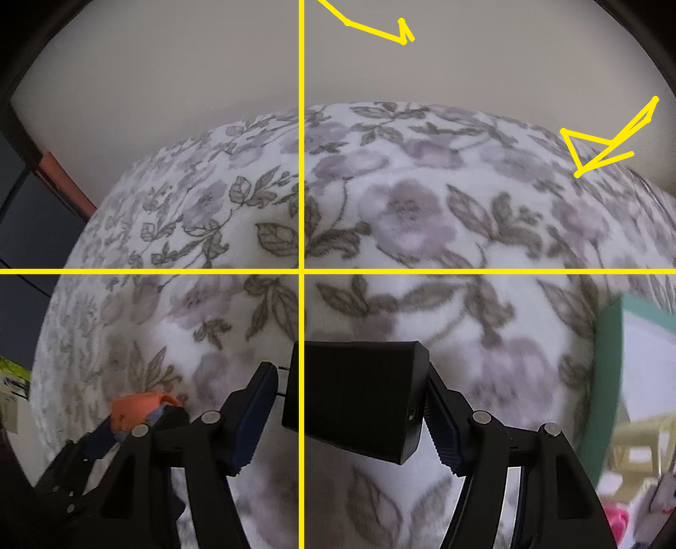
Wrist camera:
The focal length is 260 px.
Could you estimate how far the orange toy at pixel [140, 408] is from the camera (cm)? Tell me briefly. It's roughly 11.5 cm from the lens.
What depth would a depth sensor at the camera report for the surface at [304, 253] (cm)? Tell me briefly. I'd say 17.6 cm.
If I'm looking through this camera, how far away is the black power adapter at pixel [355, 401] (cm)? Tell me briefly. About 8.6 cm.
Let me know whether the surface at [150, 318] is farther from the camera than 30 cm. no
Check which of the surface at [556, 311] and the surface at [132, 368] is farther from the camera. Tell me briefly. Probably the surface at [132, 368].
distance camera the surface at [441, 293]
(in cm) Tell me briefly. Somewhere near 14.3 cm.
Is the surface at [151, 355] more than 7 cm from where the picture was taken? yes
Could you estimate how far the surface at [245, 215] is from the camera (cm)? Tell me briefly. Depth: 20.9 cm.
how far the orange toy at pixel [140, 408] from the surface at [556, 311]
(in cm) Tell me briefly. Roughly 26.7 cm.
